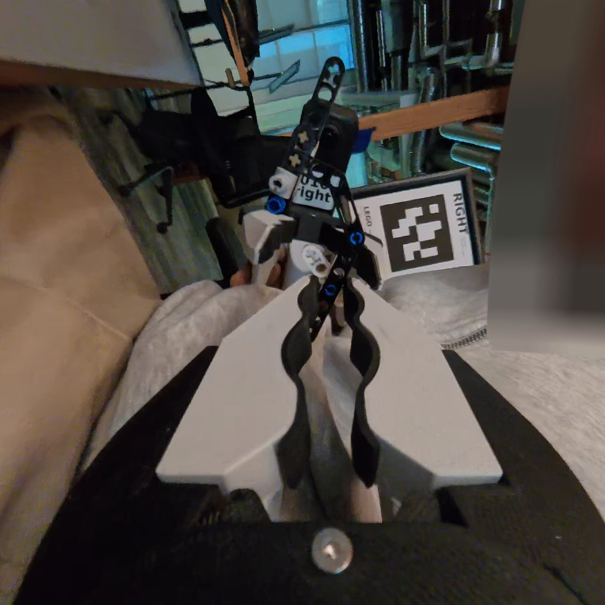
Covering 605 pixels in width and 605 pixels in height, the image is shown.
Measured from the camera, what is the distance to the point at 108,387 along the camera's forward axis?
15.0 cm

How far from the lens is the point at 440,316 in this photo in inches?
9.33

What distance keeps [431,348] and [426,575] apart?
5.6cm

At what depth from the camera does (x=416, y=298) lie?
0.260 metres

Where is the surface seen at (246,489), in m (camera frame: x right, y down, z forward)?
(-0.010, 0.035, 0.063)

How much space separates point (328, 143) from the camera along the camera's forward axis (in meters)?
0.278

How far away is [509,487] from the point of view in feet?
0.188

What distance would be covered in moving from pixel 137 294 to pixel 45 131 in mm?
108

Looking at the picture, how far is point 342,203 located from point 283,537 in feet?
0.851

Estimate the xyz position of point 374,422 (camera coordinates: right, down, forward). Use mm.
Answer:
(16, 26, 72)

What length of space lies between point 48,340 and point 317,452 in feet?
0.339

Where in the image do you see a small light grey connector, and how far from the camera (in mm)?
(317,258), 246 mm

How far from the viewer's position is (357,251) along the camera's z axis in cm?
17.8

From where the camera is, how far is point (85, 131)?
5.556 ft

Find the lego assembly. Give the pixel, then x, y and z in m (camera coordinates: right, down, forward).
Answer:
(320, 224), at (0.015, -0.058, 0.263)

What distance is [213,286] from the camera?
0.226 m
